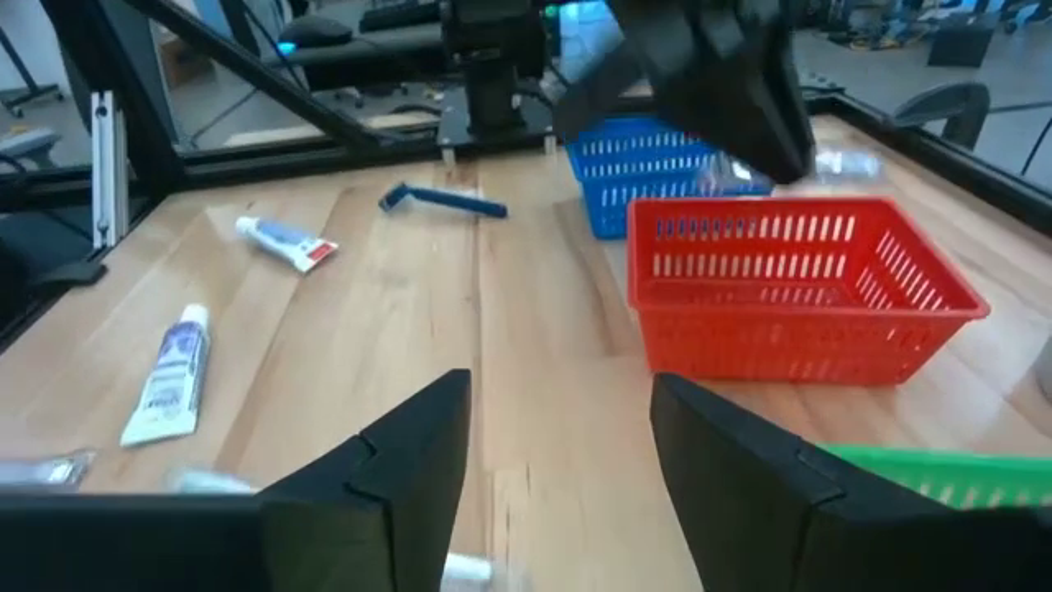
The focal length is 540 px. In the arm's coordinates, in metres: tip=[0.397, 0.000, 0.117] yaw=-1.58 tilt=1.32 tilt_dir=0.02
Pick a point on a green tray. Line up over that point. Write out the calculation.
Green tray: at (965, 479)
Where the gripper would land: below the picture
Offset right in the picture ≈ 0.125 m
Offset up in the picture ≈ 0.028 m
Picture right, in the arm's axes = (cos(yaw), sin(yaw)) = (cos(-1.58), sin(-1.58)) = (-0.009, -1.000)
Picture up, in the arm's axes = (-sin(yaw), cos(yaw)) = (1.000, -0.009)
Move = offset right × picture right + offset up × picture up = 0.125 × (-0.009, -1.000) + 0.028 × (1.000, -0.009) = (0.027, -0.125) m
New position = tip + move = (0.397, 0.000) + (0.027, -0.125) = (0.424, -0.125) m
Length of the move = √(0.027² + (-0.125)²) = 0.128 m
Already lined up (within 0.02 m)? 0.128 ≥ 0.02, so no
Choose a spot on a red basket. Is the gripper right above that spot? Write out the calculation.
Red basket: at (798, 290)
Where the gripper would land: below the picture
Offset right in the picture ≈ 0.150 m
Offset up in the picture ≈ 0.199 m
Picture right, in the arm's axes = (cos(yaw), sin(yaw)) = (cos(-1.58), sin(-1.58)) = (-0.009, -1.000)
Picture up, in the arm's axes = (-sin(yaw), cos(yaw)) = (1.000, -0.009)
Move = offset right × picture right + offset up × picture up = 0.150 × (-0.009, -1.000) + 0.199 × (1.000, -0.009) = (0.198, -0.152) m
New position = tip + move = (0.397, 0.000) + (0.198, -0.152) = (0.595, -0.152) m
Length of the move = √(0.198² + (-0.152)²) = 0.250 m
Lined up (within 0.02 m)? 0.250 ≥ 0.02, so no
